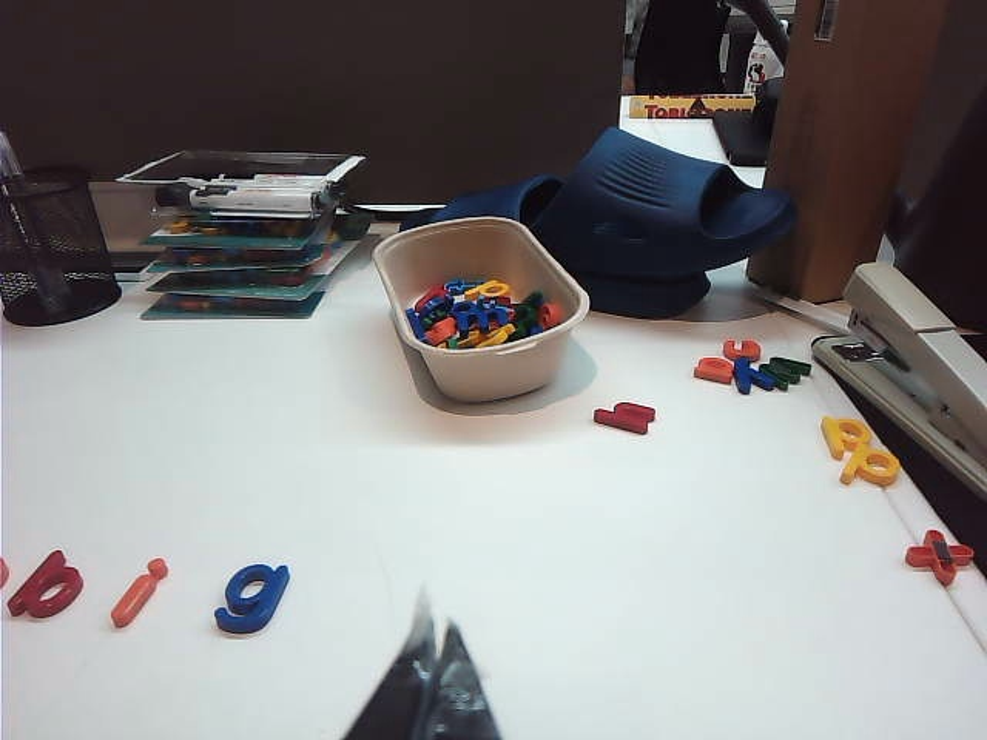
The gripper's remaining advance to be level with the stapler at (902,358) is 29.0 cm.
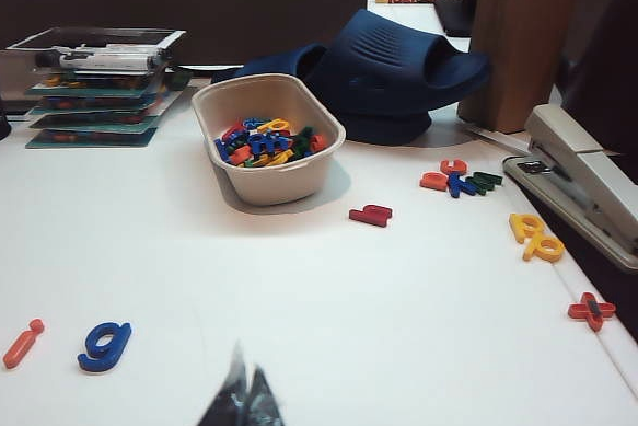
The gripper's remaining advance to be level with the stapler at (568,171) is 28.3 cm.
